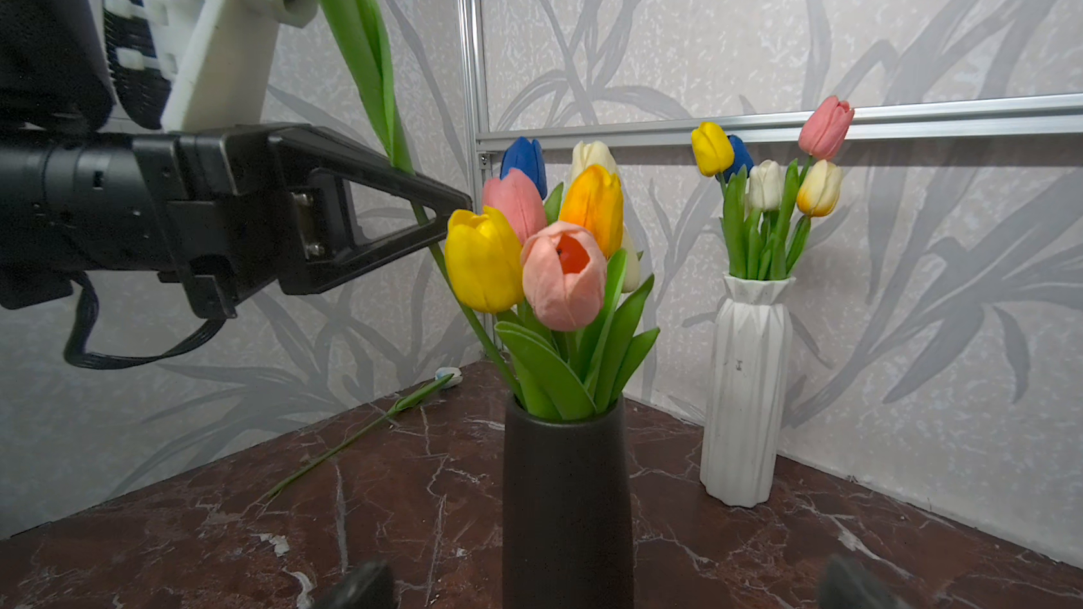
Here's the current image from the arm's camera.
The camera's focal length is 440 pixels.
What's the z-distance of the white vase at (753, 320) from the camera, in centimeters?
Approx. 43.2cm
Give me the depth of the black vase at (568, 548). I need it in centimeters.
Approx. 25.2cm
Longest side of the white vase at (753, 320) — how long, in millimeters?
Approx. 237mm
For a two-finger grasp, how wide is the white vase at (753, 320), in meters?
Approx. 0.075m
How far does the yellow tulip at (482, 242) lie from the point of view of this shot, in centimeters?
Approx. 18.1cm
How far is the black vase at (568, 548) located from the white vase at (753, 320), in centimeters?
Approx. 27.8cm
